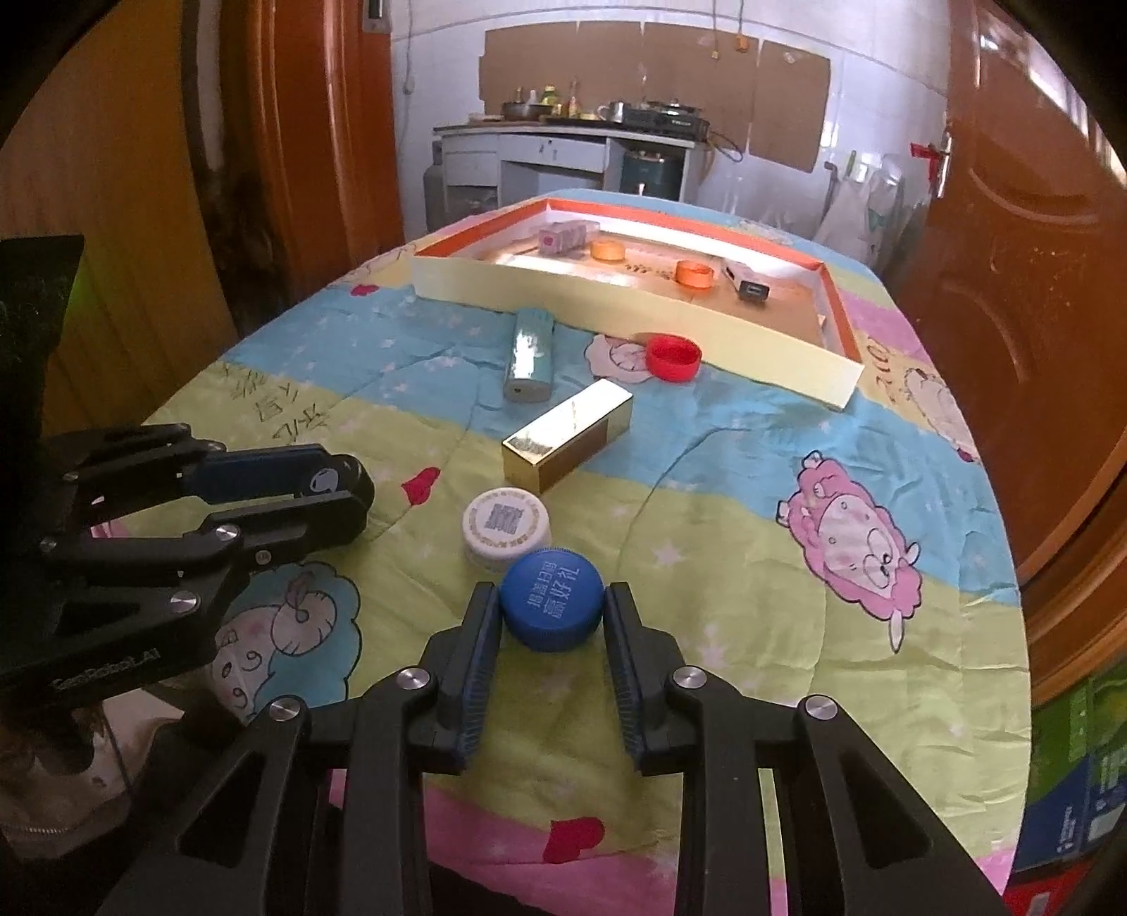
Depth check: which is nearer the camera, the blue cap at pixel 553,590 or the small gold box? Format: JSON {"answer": "blue cap"}
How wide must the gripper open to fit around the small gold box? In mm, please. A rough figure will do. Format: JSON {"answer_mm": 24}
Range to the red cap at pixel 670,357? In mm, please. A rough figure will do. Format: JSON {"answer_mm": 229}
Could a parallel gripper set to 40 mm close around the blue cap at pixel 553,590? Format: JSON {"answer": true}
